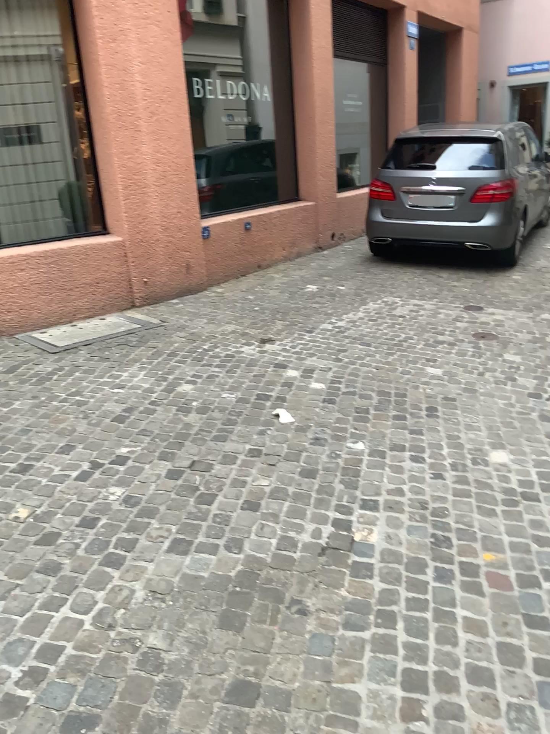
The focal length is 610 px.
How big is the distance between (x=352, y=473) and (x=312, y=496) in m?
0.29

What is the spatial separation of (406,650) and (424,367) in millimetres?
2499

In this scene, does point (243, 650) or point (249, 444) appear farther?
point (249, 444)

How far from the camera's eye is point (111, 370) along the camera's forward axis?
406 centimetres

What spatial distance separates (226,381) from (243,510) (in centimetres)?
141

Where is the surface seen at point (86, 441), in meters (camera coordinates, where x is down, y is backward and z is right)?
(0.42, -3.14, -0.97)

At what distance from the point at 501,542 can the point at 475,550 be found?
14cm

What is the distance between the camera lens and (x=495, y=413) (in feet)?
11.7

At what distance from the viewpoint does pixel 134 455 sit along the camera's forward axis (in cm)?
302

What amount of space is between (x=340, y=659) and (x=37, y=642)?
96 cm

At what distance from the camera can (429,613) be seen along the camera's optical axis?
2.08 meters

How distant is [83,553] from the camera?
2320 millimetres

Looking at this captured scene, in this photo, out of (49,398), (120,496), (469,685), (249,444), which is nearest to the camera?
(469,685)

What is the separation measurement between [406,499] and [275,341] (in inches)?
84.9

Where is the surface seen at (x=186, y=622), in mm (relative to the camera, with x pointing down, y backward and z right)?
(872, -2021, -290)

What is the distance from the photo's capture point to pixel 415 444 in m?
3.19

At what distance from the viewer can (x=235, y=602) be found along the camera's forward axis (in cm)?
211

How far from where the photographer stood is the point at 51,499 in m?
2.64

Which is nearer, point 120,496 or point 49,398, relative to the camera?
point 120,496

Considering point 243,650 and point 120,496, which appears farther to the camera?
point 120,496

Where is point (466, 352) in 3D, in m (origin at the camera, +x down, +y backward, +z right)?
(-0.05, -4.44, 1.41)

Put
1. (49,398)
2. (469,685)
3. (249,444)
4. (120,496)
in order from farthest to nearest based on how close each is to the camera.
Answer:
(49,398) → (249,444) → (120,496) → (469,685)

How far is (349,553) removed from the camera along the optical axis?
7.77 feet
